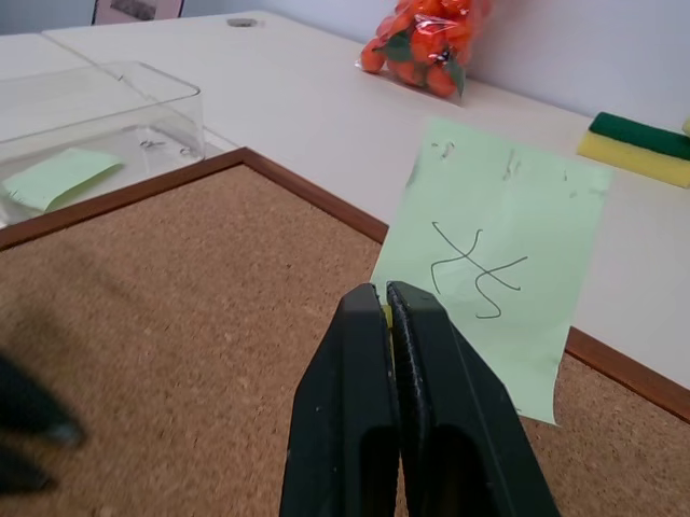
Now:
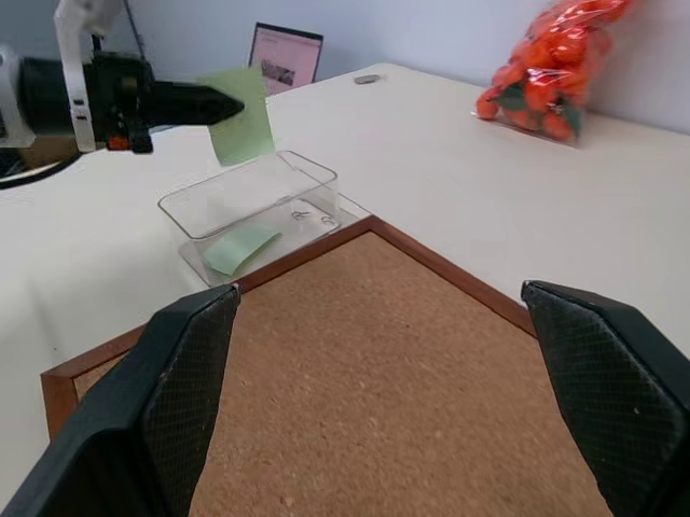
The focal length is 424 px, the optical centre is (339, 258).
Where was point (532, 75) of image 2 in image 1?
[419, 23]
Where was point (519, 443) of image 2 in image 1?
hidden
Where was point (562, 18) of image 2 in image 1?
out of view
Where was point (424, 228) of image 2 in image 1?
[306, 166]
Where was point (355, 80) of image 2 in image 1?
[228, 21]
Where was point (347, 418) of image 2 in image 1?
[206, 382]
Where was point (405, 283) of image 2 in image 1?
[285, 220]
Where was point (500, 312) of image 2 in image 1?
hidden
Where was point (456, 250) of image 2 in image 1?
[344, 189]
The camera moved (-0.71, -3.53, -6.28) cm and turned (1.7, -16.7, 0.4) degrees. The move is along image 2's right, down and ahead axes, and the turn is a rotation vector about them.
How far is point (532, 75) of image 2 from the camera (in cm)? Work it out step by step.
Same point in image 1: (419, 23)
Lens distortion: small
With the camera's turn undone = (419, 23) rotated by (-1.7, 16.7, -0.4) degrees = (554, 15)
Disparity in y = 15 - 75 = -60 px
Pixels from centre = 15 - 258 = -243 px
Depth = (focal length * move down - pixels from centre * move ahead) / disparity = (424 * (-3.53) - (-243) * (-6.28)) / (-60) = (-1496.72 - 1526.04) / (-60) = -3022.76 / (-60) = 50.4 cm
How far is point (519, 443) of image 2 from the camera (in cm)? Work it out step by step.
Same point in image 1: hidden, so can't triangulate
Depth ~ 21.7 cm
